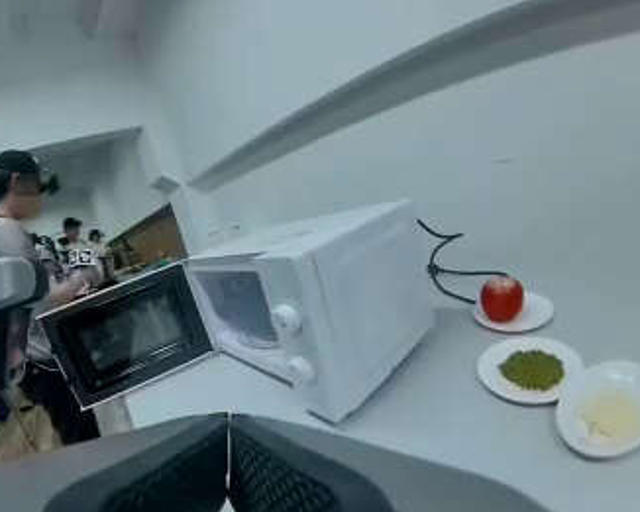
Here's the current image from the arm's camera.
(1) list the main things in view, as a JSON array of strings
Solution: ["microwave", "apple", "plates", "green crumbly substance", "pale substance", "black cable", "table", "people", "gripper"]
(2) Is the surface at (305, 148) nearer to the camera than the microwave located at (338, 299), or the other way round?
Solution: The microwave located at (338, 299).
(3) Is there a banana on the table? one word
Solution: No
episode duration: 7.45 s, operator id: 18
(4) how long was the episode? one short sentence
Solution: The episode lasted 7.45 s.
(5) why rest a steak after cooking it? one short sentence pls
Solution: Resting helps the meat hold on to its juices when it's cut.
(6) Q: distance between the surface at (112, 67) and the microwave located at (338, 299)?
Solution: Roughly 3.1 m.
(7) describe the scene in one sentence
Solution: An open white microwave sits on a white table beside three plates holding a red apple, a green crumbly substance and a pale substance, with people in the background on the left.
